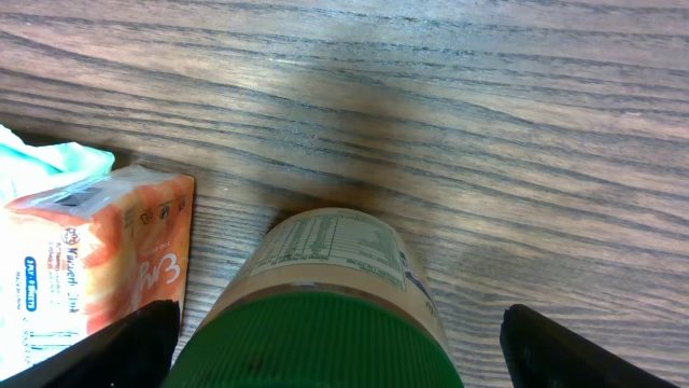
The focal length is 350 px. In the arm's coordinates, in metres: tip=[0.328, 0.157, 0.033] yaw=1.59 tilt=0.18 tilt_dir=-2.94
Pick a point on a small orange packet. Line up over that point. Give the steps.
Small orange packet: pixel (94, 233)
Going straight down, the gripper lands at: (345, 257)
Gap right in the picture ≈ -0.059 m
Gap up in the picture ≈ 0.027 m
Picture right, in the arm's axes = (cos(yaw), sin(yaw)) = (cos(1.59), sin(1.59)) = (-0.019, 1.000)
Picture up, in the arm's axes = (-sin(yaw), cos(yaw)) = (-1.000, -0.019)
Move = gap right · picture right + gap up · picture up = -0.059 · (-0.019, 1.000) + 0.027 · (-1.000, -0.019) = (-0.026, -0.060) m
New position = tip + move = (0.328, 0.157) + (-0.026, -0.060) = (0.302, 0.097) m
Distance to move = √((-0.026)² + (-0.060)²) = 0.065 m
Already lined up (within 0.02 m)? 0.065 ≥ 0.02, so no
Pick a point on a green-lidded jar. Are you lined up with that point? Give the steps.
Green-lidded jar: pixel (321, 319)
Going straight down, the gripper lands at: (345, 257)
Gap right in the picture ≈ -0.003 m
Gap up in the picture ≈ 0.018 m, after correcting for the viewing angle (in raw pixels, the point is below the landing spot)
Picture right, in the arm's axes = (cos(yaw), sin(yaw)) = (cos(1.59), sin(1.59)) = (-0.019, 1.000)
Picture up, in the arm's axes = (-sin(yaw), cos(yaw)) = (-1.000, -0.019)
Move = gap right · picture right + gap up · picture up = -0.003 · (-0.019, 1.000) + 0.018 · (-1.000, -0.019) = (-0.018, -0.003) m
New position = tip + move = (0.328, 0.157) + (-0.018, -0.003) = (0.310, 0.154) m
Distance to move = √((-0.018)² + (-0.003)²) = 0.018 m
Lined up (within 0.02 m)? 0.018 < 0.02, so yes
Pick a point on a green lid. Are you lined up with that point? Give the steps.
Green lid: pixel (312, 338)
Going straight down, the gripper lands at: (345, 257)
Gap right in the picture ≈ -0.004 m
Gap up in the picture ≈ 0.018 m, after correcting for the viewing angle (in raw pixels, the point is below the landing spot)
Picture right, in the arm's axes = (cos(yaw), sin(yaw)) = (cos(1.59), sin(1.59)) = (-0.019, 1.000)
Picture up, in the arm's axes = (-sin(yaw), cos(yaw)) = (-1.000, -0.019)
Move = gap right · picture right + gap up · picture up = -0.004 · (-0.019, 1.000) + 0.018 · (-1.000, -0.019) = (-0.018, -0.004) m
New position = tip + move = (0.328, 0.157) + (-0.018, -0.004) = (0.310, 0.153) m
Distance to move = √((-0.018)² + (-0.004)²) = 0.018 m
Lined up (within 0.02 m)? 0.018 < 0.02, so yes
